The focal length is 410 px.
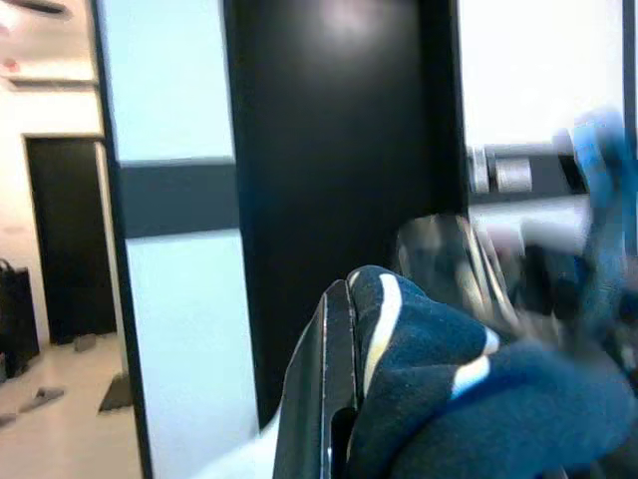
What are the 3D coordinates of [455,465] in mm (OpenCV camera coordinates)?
(22, 38, 66)

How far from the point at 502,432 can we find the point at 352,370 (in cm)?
2.8

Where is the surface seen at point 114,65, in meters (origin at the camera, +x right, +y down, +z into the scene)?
(-0.536, -0.440, 1.045)

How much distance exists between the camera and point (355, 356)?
7.0cm

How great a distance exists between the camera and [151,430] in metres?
1.12

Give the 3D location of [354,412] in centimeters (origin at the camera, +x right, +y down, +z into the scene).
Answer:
(0.5, 2.8, 6.4)

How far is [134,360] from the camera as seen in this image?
1092 mm

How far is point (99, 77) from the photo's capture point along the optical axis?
3.396ft

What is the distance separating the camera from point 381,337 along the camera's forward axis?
7.2 centimetres

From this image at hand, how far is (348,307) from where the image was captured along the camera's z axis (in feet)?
0.28

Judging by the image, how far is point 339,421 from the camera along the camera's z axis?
0.208ft

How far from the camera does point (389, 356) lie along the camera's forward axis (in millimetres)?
68

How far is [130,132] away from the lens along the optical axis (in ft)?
3.46
